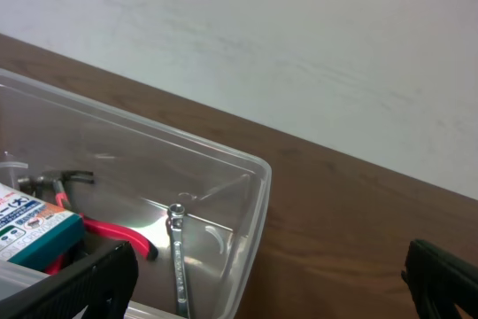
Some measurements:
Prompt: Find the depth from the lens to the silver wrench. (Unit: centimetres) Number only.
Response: 33.7

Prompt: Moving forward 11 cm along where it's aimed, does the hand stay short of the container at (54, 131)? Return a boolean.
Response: true

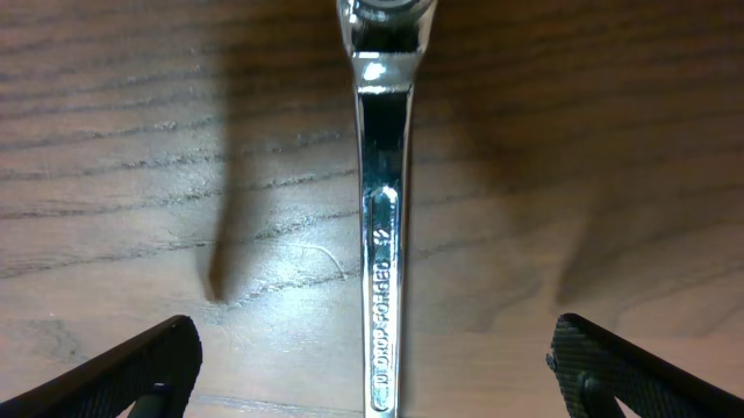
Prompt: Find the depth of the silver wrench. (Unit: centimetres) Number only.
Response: 6.2

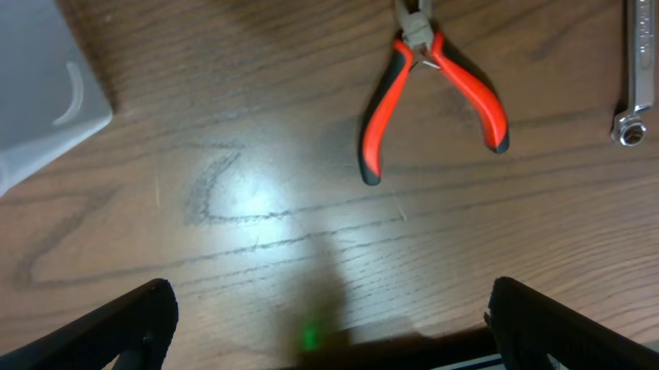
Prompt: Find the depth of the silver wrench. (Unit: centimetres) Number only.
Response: 20.0

